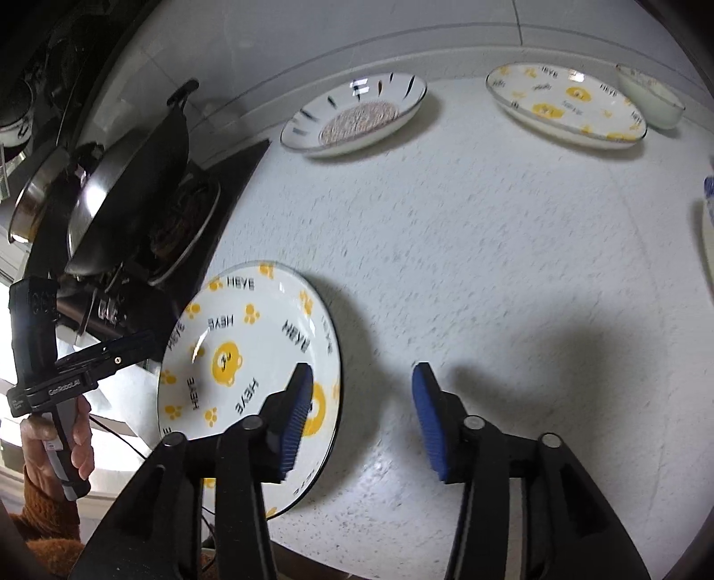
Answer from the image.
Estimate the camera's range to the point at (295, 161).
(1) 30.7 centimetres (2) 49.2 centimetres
(1) 30.7 centimetres
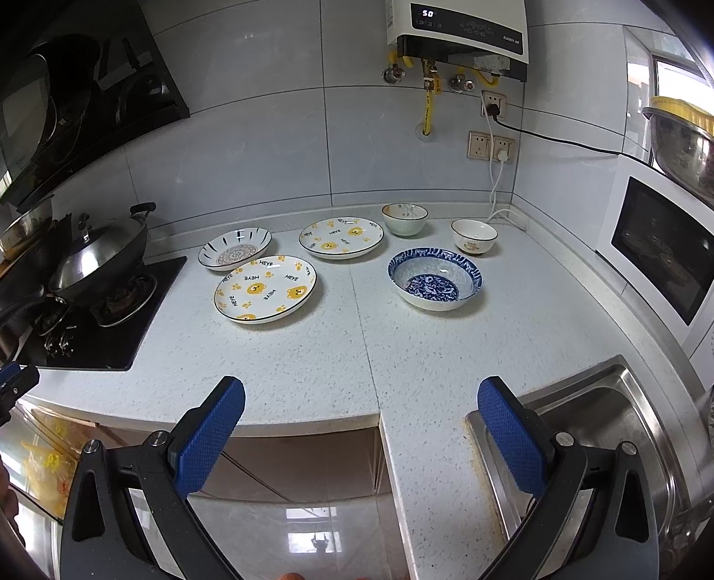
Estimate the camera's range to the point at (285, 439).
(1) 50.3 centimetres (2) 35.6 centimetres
(2) 35.6 centimetres
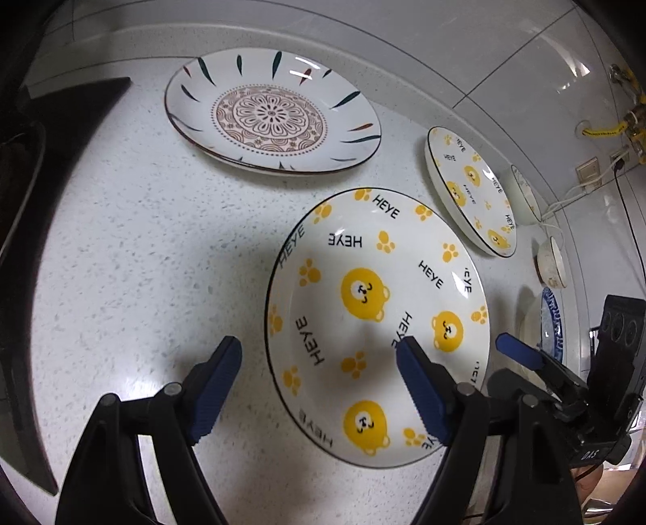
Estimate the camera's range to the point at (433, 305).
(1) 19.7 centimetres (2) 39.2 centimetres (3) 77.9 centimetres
(1) 19.7 centimetres
